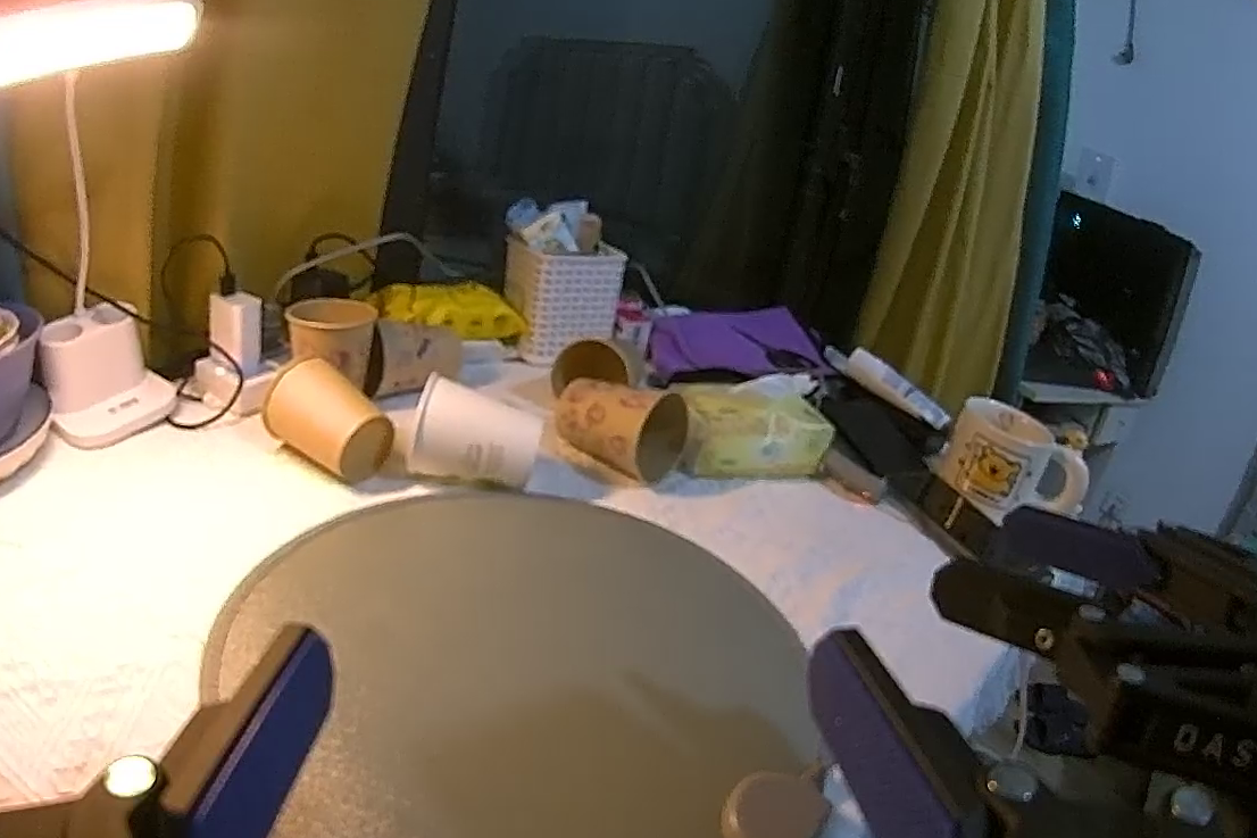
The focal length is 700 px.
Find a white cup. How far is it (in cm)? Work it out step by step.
Position in the image: (465, 434)
Edge pixels: (415, 420), (535, 460)
Span in pixels = sqrt((535 - 415)**2 + (460 - 420)**2) = 126 px
True span ~ 8.3 cm
Distance = focal length * true span / span in pixels = 700 * 8.3 / 126 = 46.1 cm
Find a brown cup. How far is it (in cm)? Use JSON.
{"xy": [629, 430], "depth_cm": 48.9}
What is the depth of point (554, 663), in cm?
33.7
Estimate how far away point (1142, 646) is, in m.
0.117
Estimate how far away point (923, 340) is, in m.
1.134
